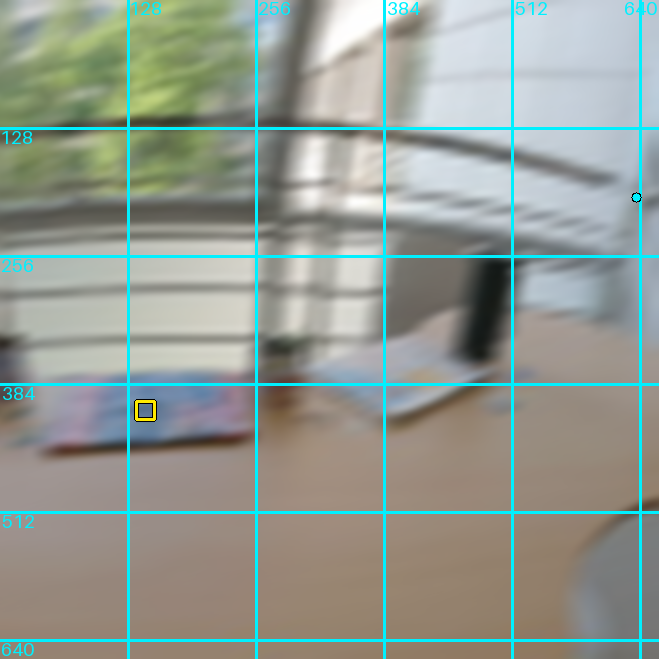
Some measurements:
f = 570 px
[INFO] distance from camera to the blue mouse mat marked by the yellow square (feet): 2.5
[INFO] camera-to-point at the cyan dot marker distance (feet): 7.1
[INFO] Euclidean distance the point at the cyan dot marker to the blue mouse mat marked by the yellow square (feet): 7.3
